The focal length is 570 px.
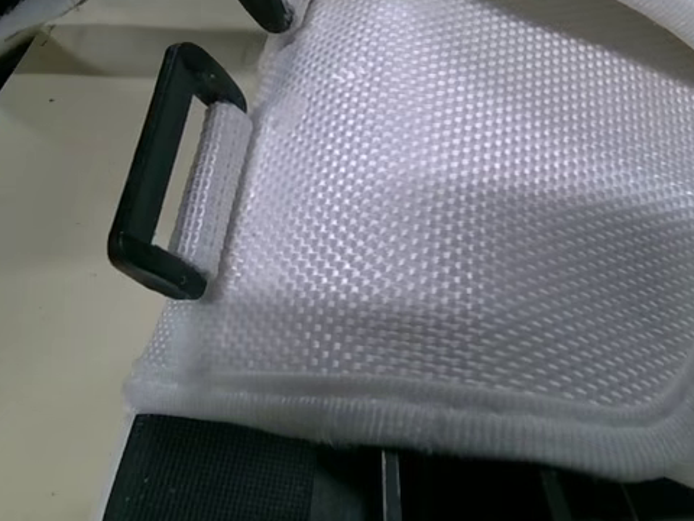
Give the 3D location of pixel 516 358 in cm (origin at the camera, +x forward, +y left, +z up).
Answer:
(6.2, -1.9, -1.1)

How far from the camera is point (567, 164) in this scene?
69mm

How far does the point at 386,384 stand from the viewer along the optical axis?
0.063 meters

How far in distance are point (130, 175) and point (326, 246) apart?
2.4cm

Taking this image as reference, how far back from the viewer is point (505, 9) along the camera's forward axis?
75mm

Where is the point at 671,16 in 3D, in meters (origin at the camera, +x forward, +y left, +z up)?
(0.073, -0.045, 0.034)

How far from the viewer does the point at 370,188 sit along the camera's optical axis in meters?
0.069

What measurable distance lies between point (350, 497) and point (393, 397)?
1.2 centimetres

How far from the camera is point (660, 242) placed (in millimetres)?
69

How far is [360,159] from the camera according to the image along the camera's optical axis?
0.071 metres

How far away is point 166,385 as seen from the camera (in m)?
0.072

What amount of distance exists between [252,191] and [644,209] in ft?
0.166

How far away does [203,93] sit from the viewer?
7.3 cm

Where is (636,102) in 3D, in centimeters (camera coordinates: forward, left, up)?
(7.4, -4.0, 2.2)

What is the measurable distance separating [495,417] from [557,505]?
0.012 metres

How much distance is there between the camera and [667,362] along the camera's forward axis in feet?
0.215

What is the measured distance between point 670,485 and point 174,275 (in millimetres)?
65

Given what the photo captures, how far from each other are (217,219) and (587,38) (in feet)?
0.183
